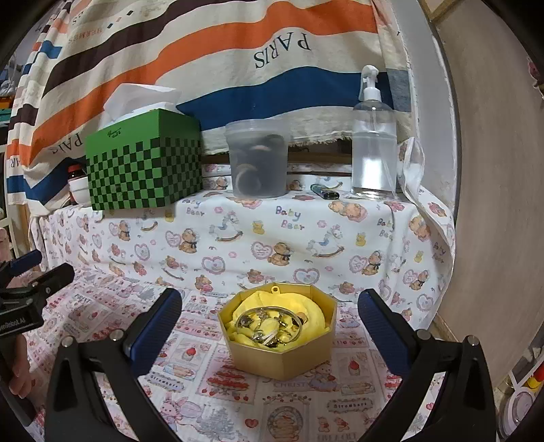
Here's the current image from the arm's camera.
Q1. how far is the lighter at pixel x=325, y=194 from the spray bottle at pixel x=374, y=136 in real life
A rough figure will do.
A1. Close to 12 cm.

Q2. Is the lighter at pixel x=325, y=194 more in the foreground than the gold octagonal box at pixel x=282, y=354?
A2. No.

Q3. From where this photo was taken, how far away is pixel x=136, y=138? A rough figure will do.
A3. Roughly 22 cm.

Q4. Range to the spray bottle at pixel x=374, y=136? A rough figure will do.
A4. I'd estimate 25 cm.

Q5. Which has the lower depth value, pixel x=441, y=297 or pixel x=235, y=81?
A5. Pixel x=441, y=297.

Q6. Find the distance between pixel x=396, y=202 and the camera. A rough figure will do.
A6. Looks like 24 cm.

